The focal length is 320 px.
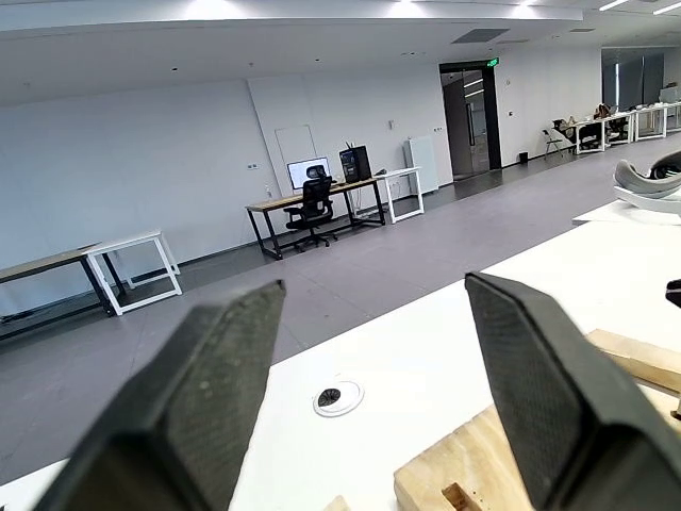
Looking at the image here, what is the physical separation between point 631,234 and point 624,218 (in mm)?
128

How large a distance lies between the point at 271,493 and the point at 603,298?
1.534 ft

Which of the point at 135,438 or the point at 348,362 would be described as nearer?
the point at 135,438

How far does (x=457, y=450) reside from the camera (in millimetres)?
235

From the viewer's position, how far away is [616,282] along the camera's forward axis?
0.47m

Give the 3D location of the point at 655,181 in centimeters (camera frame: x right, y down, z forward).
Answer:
(70.6, -21.1, 73.9)

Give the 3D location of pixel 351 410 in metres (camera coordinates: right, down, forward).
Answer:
(0.001, 0.148, 0.345)

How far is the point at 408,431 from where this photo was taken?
0.31 meters

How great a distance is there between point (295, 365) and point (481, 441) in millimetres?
259

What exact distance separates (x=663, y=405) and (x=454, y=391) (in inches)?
6.59

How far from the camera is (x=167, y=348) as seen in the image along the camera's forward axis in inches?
2.41

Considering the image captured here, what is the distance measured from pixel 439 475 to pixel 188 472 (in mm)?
216

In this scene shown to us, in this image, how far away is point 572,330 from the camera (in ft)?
0.20

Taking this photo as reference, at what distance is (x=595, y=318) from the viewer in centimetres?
40.2

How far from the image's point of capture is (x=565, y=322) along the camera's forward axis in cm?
6.4

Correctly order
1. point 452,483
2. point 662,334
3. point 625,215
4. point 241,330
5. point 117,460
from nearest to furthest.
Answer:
point 117,460, point 241,330, point 452,483, point 662,334, point 625,215

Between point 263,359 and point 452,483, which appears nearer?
point 263,359

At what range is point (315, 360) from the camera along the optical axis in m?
0.43

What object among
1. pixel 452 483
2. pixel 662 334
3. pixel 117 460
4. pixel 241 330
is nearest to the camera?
pixel 117 460

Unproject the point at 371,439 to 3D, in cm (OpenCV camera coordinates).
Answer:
(2.0, 15.9, 30.7)

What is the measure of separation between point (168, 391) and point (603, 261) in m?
0.67

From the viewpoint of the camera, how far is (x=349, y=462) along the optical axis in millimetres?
289

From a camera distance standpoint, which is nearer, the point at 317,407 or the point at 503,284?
the point at 503,284
